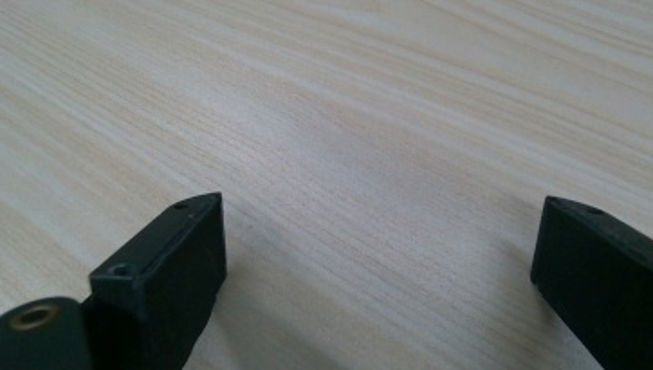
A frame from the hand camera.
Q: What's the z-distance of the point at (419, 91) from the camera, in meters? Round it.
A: 0.13
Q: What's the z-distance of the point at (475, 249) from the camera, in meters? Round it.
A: 0.11
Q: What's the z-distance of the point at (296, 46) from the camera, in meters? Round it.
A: 0.15
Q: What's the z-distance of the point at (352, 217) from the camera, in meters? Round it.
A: 0.11
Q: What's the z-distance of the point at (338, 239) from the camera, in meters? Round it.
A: 0.11
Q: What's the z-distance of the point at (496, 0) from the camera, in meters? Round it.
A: 0.15
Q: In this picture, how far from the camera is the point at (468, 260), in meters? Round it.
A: 0.10
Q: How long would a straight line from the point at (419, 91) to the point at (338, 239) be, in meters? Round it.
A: 0.06
